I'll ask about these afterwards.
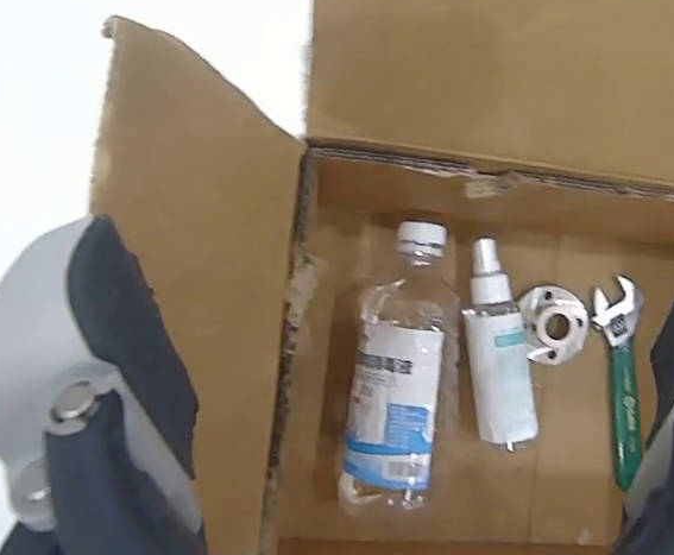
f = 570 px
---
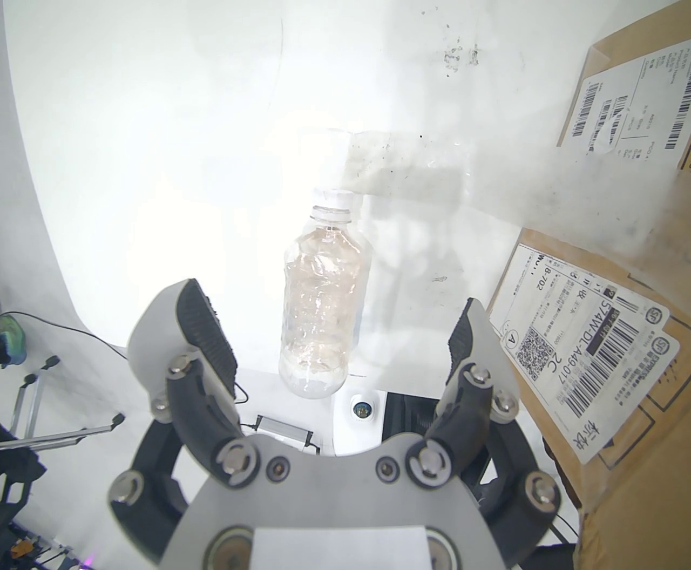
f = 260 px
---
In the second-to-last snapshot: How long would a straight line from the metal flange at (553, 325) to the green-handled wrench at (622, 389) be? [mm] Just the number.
69

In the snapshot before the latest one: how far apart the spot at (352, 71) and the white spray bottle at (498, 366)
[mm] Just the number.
227

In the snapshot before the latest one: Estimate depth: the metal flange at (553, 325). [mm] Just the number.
396

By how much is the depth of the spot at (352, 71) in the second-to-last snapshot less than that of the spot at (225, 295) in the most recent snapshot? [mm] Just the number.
64

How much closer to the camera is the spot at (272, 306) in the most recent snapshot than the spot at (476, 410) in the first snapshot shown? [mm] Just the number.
104

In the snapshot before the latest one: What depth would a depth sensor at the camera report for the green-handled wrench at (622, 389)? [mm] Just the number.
393

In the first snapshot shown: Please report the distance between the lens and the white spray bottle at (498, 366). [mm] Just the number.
363

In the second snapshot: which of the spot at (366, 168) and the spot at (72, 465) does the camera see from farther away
spot at (72, 465)

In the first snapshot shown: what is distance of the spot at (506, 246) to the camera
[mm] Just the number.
400

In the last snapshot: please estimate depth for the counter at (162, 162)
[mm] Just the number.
223

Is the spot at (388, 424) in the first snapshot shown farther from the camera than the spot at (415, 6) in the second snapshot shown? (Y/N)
Y.

